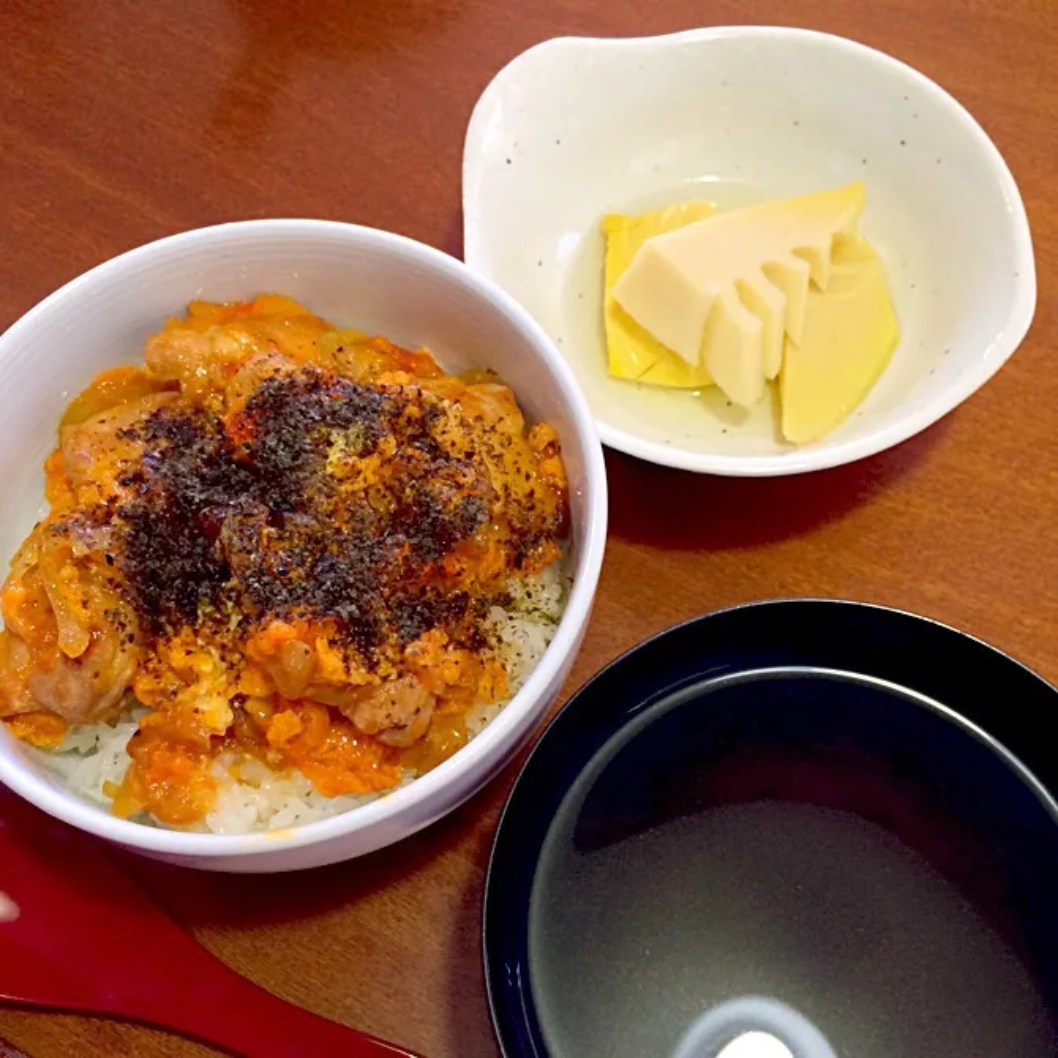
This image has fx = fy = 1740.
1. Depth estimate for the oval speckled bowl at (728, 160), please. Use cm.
Around 45.8 centimeters.
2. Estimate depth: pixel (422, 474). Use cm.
Around 35.6 centimeters.
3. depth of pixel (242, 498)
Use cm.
Around 35.5 centimeters.
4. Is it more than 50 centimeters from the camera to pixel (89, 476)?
No.
